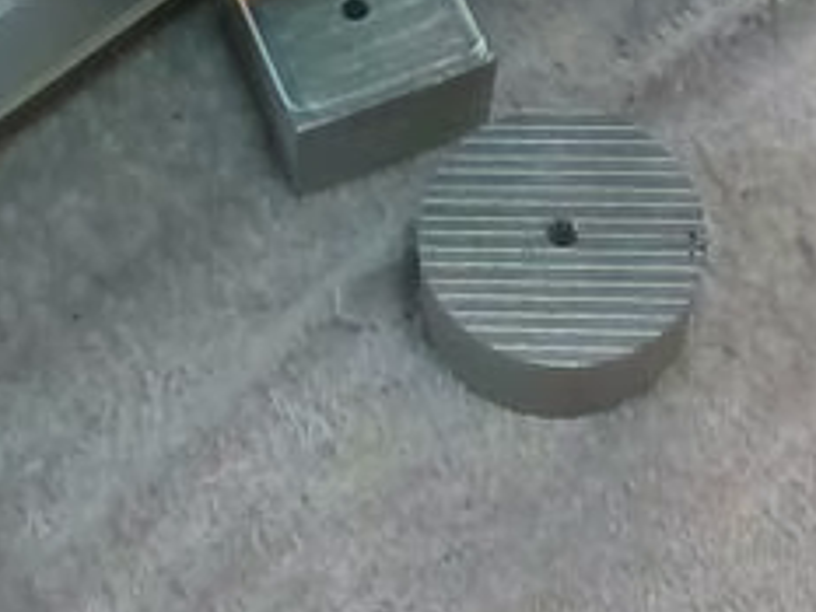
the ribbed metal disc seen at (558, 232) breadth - 4.7 centimeters
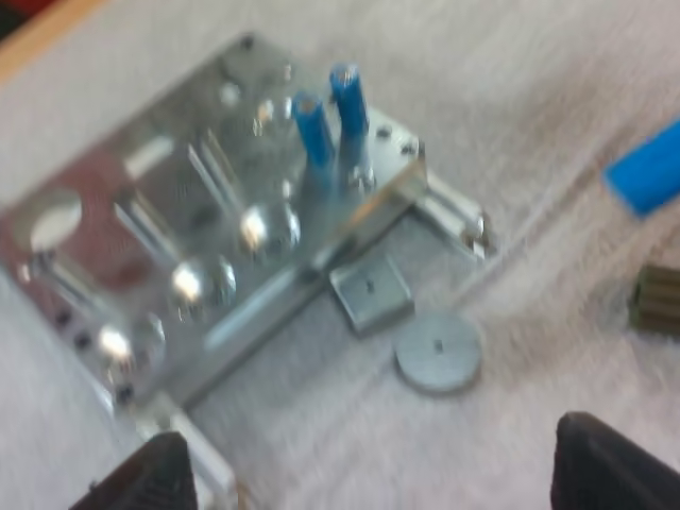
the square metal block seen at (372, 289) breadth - 4.0 centimeters
